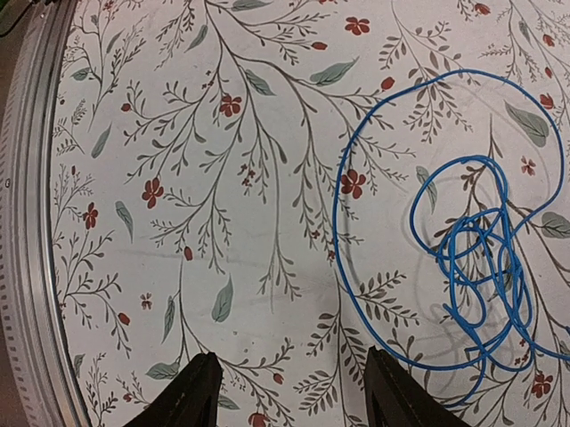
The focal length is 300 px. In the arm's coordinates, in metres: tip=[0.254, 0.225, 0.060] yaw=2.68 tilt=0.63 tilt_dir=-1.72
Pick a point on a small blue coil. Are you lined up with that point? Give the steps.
Small blue coil: pixel (501, 230)
Going straight down, the gripper lands at: (313, 329)
Error right in the picture: about 0.101 m
Error up in the picture: about 0.045 m
Picture right, in the arm's axes = (cos(yaw), sin(yaw)) = (cos(2.68), sin(2.68)) = (-0.895, 0.445)
Picture up, in the arm's axes = (-sin(yaw), cos(yaw)) = (-0.445, -0.895)
Move = error right * picture right + error up * picture up = 0.101 * (-0.895, 0.445) + 0.045 * (-0.445, -0.895) = (-0.110, 0.005) m
New position = tip + move = (0.254, 0.225) + (-0.110, 0.005) = (0.144, 0.230) m
Length of the move = sqrt((-0.110)^2 + 0.005^2) = 0.110 m
Lined up (within 0.02 m)? 0.110 >= 0.02, so no
